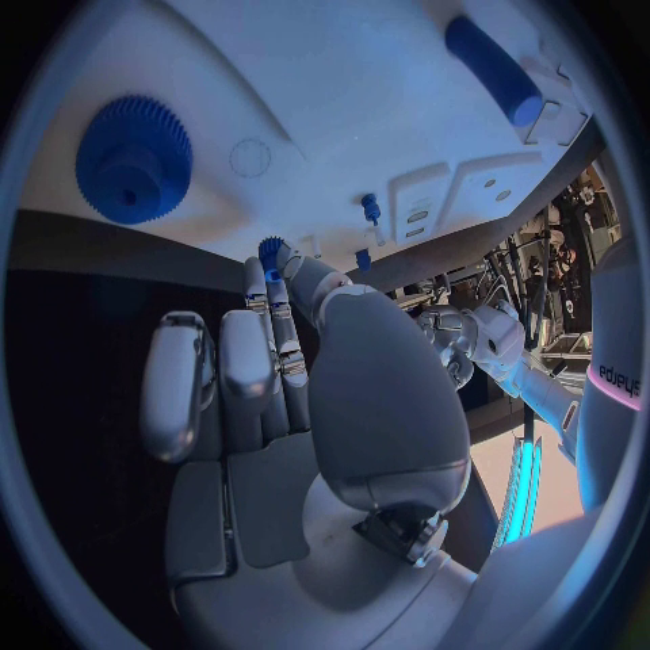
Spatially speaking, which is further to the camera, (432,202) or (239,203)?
(432,202)

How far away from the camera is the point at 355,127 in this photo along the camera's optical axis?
0.240ft

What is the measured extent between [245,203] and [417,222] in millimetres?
178

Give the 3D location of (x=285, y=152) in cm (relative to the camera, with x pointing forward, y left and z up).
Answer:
(8.3, 1.9, 7.7)

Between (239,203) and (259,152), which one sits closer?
(259,152)

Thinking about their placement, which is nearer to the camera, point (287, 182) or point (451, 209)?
point (287, 182)

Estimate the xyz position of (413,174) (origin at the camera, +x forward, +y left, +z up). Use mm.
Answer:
(114, -74, 95)

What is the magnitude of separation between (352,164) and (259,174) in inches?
2.36

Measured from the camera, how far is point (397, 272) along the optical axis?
0.42 meters

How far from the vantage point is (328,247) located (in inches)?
8.28

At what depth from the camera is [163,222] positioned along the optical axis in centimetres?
9.1

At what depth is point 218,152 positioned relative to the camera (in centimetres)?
6.9

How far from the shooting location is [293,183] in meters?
0.11

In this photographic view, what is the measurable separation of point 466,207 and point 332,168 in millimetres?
178

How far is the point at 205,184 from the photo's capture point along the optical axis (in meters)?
0.08

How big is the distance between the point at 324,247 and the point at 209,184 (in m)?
0.14

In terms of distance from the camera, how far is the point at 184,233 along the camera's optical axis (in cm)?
11.1
